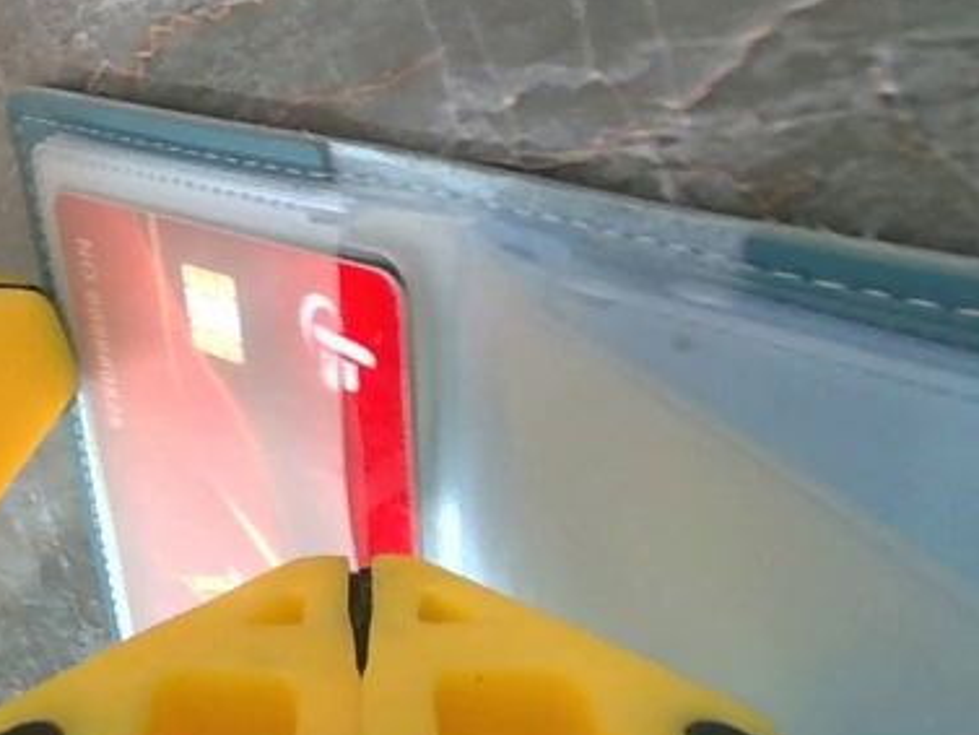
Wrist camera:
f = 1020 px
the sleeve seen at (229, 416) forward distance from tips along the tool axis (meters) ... 0.026
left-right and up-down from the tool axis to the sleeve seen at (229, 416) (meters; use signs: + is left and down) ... 0.016, -0.002
